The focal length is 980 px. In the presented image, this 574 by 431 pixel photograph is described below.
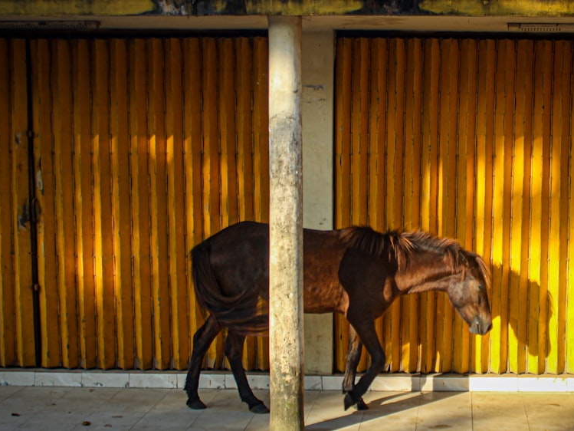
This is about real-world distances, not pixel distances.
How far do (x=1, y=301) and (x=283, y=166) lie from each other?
3.59 m

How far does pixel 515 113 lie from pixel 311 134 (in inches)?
73.9

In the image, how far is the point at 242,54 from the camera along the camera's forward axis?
361 inches

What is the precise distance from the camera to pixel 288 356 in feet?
24.6

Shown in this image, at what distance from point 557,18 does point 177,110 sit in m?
3.49

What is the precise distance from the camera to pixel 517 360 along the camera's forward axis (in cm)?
916

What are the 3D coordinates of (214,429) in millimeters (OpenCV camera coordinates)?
(-582, 1724, 7911)

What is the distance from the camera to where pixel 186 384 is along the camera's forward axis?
8.57 metres

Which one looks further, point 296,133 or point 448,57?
point 448,57

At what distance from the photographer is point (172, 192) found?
924 centimetres

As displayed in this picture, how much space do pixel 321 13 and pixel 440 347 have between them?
3.59 metres

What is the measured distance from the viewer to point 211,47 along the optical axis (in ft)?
30.2

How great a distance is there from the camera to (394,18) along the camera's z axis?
821cm

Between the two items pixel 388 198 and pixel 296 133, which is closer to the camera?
pixel 296 133

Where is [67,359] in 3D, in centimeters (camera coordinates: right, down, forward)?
(-211, 138, 935)

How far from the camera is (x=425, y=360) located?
9194mm

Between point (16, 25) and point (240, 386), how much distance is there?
12.2 feet

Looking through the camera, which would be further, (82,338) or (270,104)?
(82,338)

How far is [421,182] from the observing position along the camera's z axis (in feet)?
29.9

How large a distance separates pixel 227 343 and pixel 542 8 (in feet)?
12.5

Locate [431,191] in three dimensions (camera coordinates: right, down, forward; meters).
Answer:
(1.34, -0.22, 9.13)
